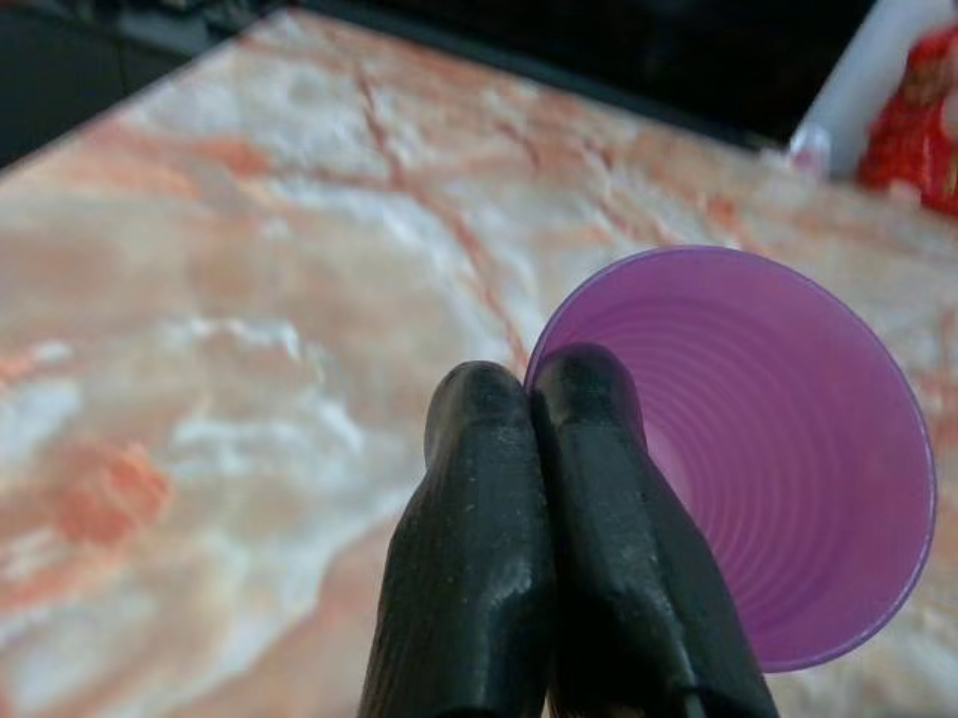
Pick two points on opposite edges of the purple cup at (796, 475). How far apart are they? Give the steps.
Real size ~ 7.7 cm
Edges: (620, 262), (902, 602)
Size in the image = sqrt((902 - 620)**2 + (602 - 262)**2) = 442 px
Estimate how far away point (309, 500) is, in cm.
24.0
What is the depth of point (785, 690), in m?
0.235
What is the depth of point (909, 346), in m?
0.468
